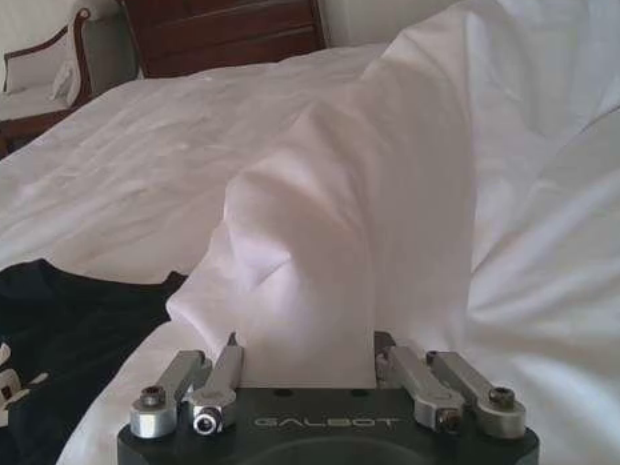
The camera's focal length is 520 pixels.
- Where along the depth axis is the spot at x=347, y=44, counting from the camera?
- Depth: 341.0 centimeters.
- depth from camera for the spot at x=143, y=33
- About 304.0 centimeters from the camera.
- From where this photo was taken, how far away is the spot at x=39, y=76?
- Approximately 357.2 centimeters.
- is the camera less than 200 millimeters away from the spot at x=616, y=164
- no
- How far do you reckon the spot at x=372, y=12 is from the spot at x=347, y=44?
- That's roughly 24.9 centimeters.
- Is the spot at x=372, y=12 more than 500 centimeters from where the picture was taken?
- no
